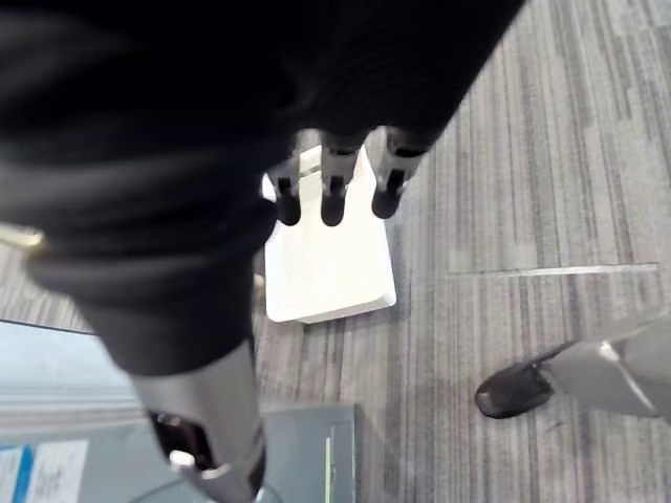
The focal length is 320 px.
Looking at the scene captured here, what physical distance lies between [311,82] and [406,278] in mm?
631

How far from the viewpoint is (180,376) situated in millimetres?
61

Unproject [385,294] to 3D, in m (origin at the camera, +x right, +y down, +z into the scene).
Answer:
(0.111, 0.060, 0.600)

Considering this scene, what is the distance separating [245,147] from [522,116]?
77.7 cm

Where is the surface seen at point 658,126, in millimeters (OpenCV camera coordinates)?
(571, -235, 533)

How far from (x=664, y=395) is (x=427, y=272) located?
43.5 cm

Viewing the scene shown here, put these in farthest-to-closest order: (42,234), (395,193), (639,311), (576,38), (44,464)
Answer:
(576,38)
(639,311)
(44,464)
(395,193)
(42,234)

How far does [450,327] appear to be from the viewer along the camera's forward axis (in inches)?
23.54

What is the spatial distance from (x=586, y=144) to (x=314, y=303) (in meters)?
0.61

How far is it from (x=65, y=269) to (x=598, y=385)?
40.7 centimetres

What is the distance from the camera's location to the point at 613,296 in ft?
1.65

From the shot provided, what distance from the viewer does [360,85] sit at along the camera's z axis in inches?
2.67

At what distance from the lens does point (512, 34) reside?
71.4 centimetres

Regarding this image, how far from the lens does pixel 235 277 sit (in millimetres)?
62

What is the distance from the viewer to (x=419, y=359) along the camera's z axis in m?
0.60

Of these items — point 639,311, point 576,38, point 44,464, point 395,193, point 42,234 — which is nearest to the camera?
point 42,234

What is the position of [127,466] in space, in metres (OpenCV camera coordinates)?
(-0.151, 0.155, 0.240)

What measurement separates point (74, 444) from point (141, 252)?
0.26 meters

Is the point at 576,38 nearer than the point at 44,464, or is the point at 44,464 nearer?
the point at 44,464

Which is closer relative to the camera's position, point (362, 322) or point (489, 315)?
point (489, 315)

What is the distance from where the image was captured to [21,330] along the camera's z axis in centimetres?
59.9

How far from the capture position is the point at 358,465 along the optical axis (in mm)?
598

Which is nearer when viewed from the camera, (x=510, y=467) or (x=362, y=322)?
(x=510, y=467)
